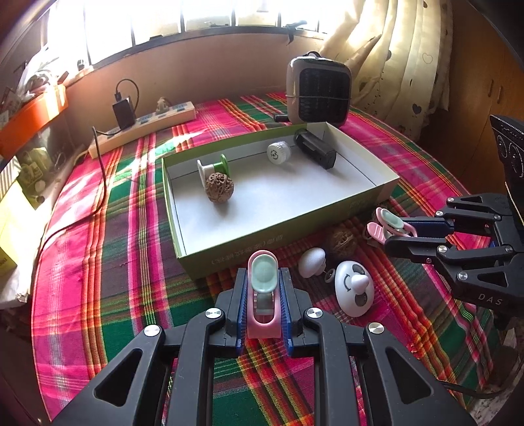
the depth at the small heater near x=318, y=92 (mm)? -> around 273 millimetres
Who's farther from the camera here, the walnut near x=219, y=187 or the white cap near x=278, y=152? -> the white cap
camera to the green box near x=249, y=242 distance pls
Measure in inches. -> around 5.7 inches
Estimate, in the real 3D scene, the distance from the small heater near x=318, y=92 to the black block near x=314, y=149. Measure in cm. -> around 12.7 centimetres
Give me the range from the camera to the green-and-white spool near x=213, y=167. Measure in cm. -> around 20.6 centimetres
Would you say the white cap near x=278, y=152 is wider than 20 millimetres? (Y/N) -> Y
